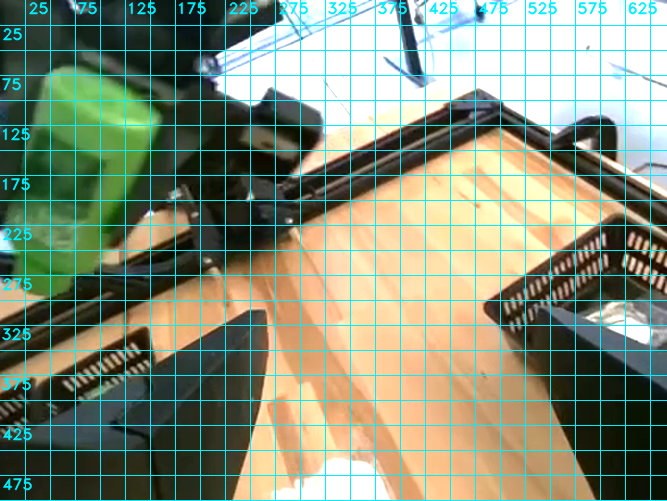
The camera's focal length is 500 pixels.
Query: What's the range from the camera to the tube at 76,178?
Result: 18.6 centimeters
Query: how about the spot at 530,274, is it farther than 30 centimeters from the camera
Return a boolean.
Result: true
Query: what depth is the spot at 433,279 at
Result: 50.3 centimeters
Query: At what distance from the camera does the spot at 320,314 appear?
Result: 51.6 centimeters
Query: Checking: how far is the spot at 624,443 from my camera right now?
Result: 7.5 centimeters
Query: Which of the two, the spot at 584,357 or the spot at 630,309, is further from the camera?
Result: the spot at 630,309
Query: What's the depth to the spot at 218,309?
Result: 56.6 centimeters
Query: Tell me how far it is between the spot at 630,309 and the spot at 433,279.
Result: 18.5 centimeters
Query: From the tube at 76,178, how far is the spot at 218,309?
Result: 39.2 centimeters
